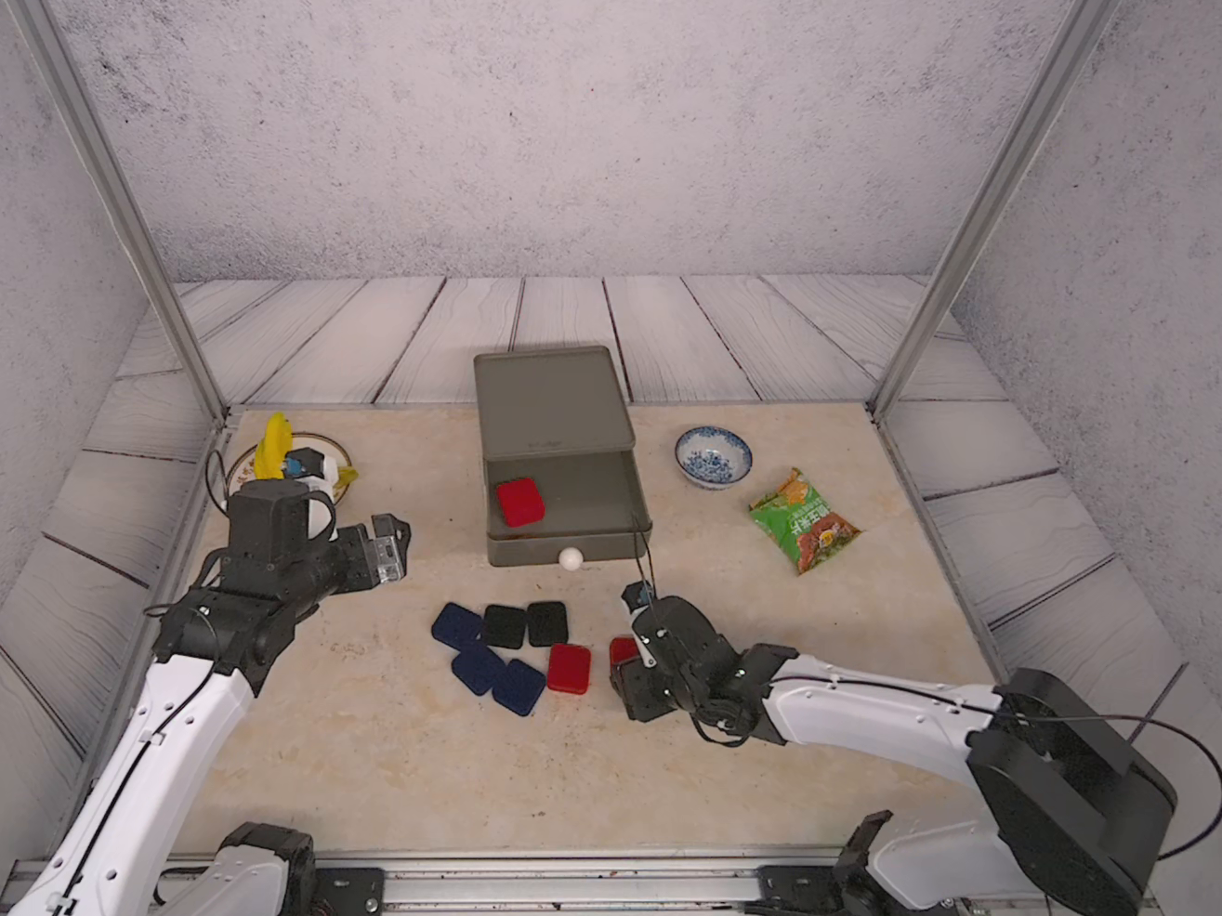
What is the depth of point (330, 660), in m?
0.941
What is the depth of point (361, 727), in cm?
88.1
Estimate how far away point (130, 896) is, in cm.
40.8
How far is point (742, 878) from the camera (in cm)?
77.9
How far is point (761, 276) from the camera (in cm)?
108.8
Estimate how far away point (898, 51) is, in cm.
84.2
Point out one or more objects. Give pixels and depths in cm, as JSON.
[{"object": "green snack packet", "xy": [796, 516], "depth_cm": 101.2}, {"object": "blue white ceramic bowl", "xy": [715, 459], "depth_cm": 113.8}]
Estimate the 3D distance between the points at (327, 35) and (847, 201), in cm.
71.9
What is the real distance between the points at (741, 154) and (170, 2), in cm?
72.0
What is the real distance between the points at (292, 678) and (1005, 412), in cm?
102.7
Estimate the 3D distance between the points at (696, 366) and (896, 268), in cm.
33.0
